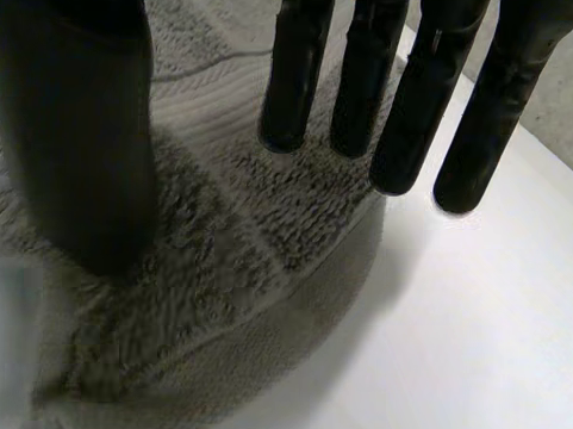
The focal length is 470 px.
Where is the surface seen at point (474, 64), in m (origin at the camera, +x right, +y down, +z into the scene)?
(0.232, -0.184, 0.572)

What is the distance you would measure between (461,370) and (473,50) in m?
0.517

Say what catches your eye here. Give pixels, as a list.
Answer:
- towel [204, 254]

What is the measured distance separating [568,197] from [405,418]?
0.371m

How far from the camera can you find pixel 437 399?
0.138 meters

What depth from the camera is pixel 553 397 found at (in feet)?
0.557

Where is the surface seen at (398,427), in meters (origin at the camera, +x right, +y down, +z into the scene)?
(0.030, 0.057, 0.124)

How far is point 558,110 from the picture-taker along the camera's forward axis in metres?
0.544

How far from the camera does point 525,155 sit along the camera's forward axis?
1.479 ft

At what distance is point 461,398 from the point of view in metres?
0.143

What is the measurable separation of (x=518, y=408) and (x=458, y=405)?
31mm

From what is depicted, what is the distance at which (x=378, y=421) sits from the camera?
0.399ft

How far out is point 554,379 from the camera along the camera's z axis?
0.583 feet

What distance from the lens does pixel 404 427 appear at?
4.90 inches
